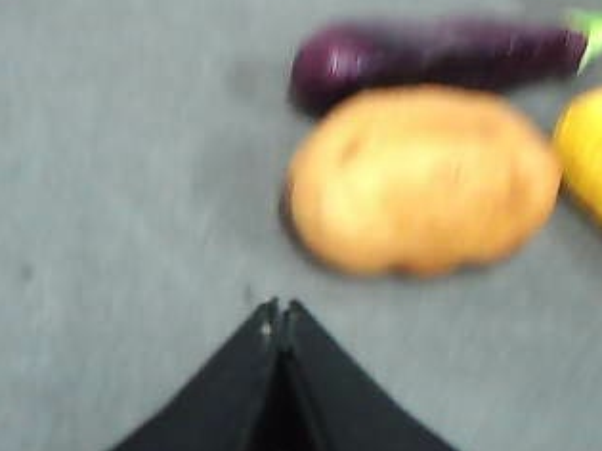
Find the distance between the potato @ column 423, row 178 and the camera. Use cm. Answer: 27.3 centimetres
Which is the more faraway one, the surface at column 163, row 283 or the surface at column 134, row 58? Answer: The surface at column 134, row 58
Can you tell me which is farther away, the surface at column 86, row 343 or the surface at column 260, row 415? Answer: The surface at column 86, row 343
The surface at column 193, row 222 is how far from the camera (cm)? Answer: 30.9 centimetres
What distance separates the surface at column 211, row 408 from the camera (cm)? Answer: 9.7 centimetres
